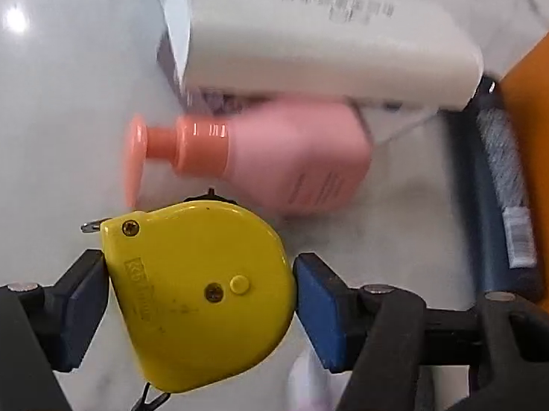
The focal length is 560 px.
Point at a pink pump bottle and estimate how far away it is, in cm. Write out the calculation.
Location: (292, 154)
Endpoints: (125, 150), (370, 158)
Apparent size = √((370 - 125)² + (158 - 150)²) = 245 px
Physical size ≈ 10.2 cm
Depth = focal length × physical size / apparent size = 560 × 10.2 / 245 = 23.3 cm
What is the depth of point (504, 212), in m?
0.254
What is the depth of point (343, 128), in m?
0.233
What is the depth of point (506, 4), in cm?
39.6
